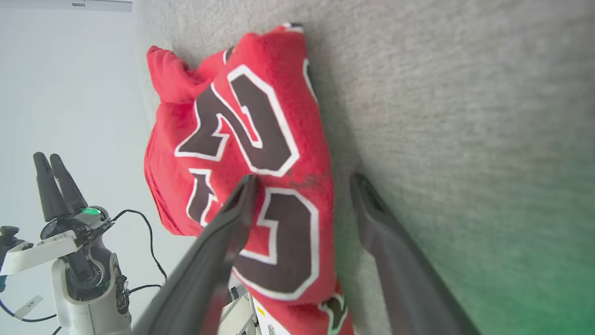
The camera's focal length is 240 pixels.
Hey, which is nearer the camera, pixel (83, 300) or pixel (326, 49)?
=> pixel (326, 49)
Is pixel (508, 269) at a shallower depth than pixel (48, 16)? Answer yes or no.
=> yes
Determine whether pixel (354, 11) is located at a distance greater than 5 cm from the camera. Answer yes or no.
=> yes
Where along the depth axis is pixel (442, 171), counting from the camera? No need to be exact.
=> about 6 cm
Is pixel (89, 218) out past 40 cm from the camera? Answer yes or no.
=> no
